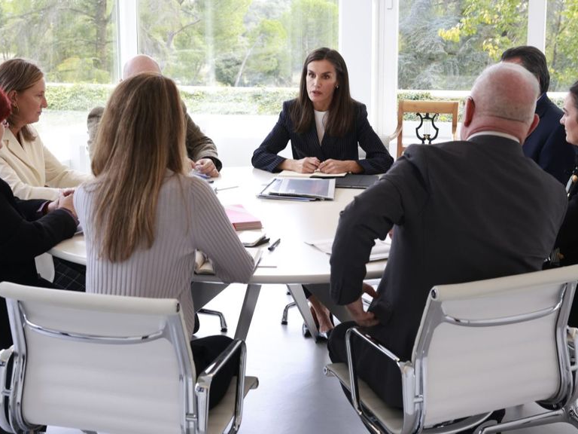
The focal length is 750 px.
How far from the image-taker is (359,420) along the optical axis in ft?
9.18

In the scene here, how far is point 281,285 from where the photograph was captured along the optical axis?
14.8ft

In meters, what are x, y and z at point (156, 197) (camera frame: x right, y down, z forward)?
(-0.33, -0.05, 1.86)

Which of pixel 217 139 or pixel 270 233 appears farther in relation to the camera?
pixel 217 139

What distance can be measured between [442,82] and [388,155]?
113 inches

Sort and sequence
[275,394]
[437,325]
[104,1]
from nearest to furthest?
[437,325] < [275,394] < [104,1]

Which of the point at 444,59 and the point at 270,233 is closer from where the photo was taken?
the point at 270,233

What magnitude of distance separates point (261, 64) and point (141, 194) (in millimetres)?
4934

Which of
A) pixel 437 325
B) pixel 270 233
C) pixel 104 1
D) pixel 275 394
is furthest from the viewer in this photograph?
pixel 104 1

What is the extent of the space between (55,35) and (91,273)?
4.20m

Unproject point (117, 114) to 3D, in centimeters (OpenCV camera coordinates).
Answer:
(-44, -26, 191)

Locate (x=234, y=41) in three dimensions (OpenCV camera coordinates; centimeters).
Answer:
(-48, -153, 658)

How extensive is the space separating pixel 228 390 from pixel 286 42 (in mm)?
5034

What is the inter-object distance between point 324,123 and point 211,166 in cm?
75

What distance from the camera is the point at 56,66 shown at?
18.8 feet

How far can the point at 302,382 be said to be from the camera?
10.3 ft

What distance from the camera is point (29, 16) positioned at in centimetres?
527

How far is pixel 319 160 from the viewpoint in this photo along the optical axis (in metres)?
3.99

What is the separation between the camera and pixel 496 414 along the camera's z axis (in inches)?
97.6

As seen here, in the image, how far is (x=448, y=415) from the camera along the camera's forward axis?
5.92ft

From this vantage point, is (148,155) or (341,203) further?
(341,203)

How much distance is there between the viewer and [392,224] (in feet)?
5.97

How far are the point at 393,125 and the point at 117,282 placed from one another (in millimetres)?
4916
